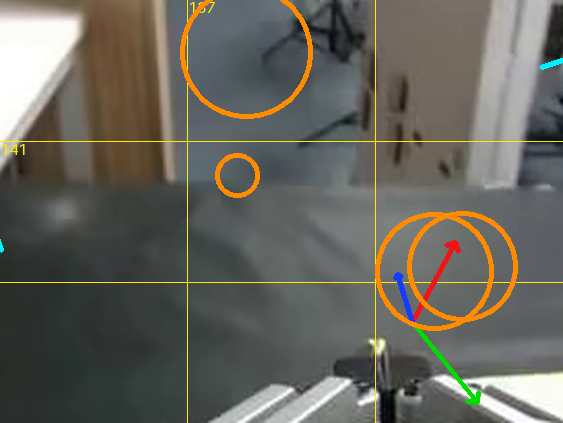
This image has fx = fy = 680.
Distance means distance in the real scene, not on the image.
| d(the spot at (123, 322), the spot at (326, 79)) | 2877 mm. |
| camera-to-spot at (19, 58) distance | 830 mm. |
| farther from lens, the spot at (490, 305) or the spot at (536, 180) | The spot at (536, 180). |
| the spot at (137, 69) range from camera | 1035 mm. |
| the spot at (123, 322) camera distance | 407 mm. |
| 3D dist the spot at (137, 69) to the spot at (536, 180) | 1704 mm. |
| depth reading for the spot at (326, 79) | 3184 mm. |
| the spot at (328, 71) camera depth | 3269 mm. |
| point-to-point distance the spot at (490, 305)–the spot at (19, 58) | 644 mm. |
